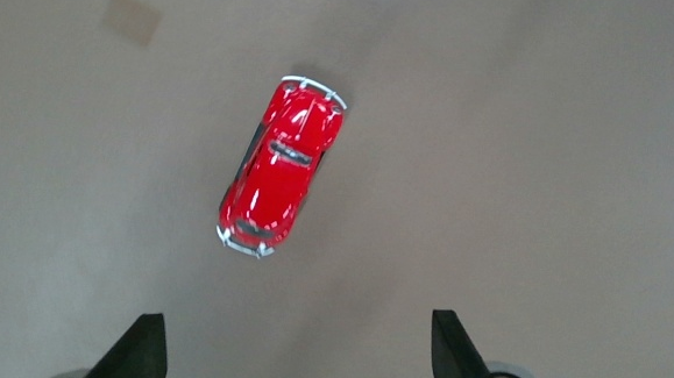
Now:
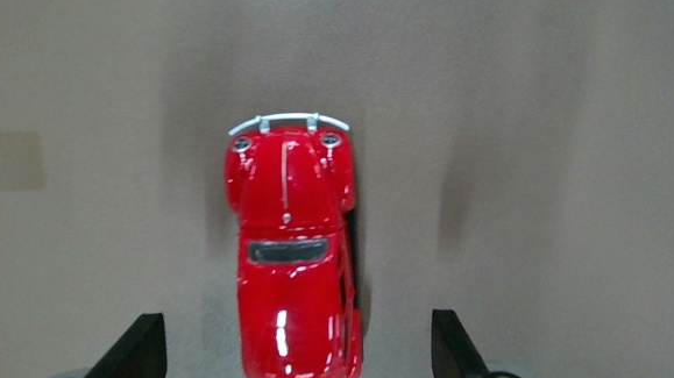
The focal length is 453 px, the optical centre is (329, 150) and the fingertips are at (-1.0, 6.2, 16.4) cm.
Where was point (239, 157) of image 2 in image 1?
[283, 94]
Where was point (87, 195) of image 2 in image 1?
[172, 66]
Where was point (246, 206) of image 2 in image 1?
[278, 122]
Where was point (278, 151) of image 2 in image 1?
[308, 104]
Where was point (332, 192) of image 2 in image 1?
[323, 137]
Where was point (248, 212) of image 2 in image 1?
[278, 126]
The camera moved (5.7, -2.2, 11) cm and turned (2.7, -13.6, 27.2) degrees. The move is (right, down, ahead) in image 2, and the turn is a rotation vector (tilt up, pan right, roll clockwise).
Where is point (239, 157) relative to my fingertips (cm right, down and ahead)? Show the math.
Same point in image 1: (283, 94)
Lens distortion: small
Corrected for the turn = (283, 94) rotated by (-2.7, 13.6, -27.2) degrees = (372, 117)
Shift in x = 372 − 239 = 133 px
Pixels from centre = 372 − 329 = 43 px
Depth = (focal length × move right − pixels from centre × move ahead) ÷ shift = (453 × 5.7 − 43 × 11) ÷ 133 = (2582.1 − 473) ÷ 133 = 2109.1 ÷ 133 = 15.9 cm
Right of the camera = (x − centre x) × depth ÷ focal length = (239 − 329) × 15.9 ÷ 453 = -3.2 cm
Down from the camera = (y − centre y) × depth ÷ focal length = (157 − 150) × 15.9 ÷ 453 = 0.2 cm
Offset = (right, down, depth) − fingertips = (-3.2, 0.2, 15.9) − (-1.0, 6.2, 16.4) = (-2.2, -6.0, -0.5) cm
Between the fingers? no
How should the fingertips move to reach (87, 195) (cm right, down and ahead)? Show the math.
Same point in image 1: (172, 66)
Lens distortion: small
Corrected for the turn = (172, 66) rotated by (-2.7, 13.6, -27.2) degrees = (267, 143)
Shift in x = 267 − 87 = 180 px
Pixels from centre = 267 − 329 = -62 px
Depth = (focal length × move right − pixels from centre × move ahead) ÷ shift = (453 × 5.7 − (-62) × 11) ÷ 180 = (2582.1 − (-682)) ÷ 180 = 3264.1 ÷ 180 = 18.1 cm
Right of the camera = (x − centre x) × depth ÷ focal length = (87 − 329) × 18.1 ÷ 453 = -9.7 cm
Down from the camera = (y − centre y) × depth ÷ focal length = (195 − 150) × 18.1 ÷ 453 = 1.8 cm
Offset = (right, down, depth) − fingertips = (-9.7, 1.8, 18.1) − (-1.0, 6.2, 16.4) = (-8.7, -4.4, 1.7) cm
Between the fingers? no
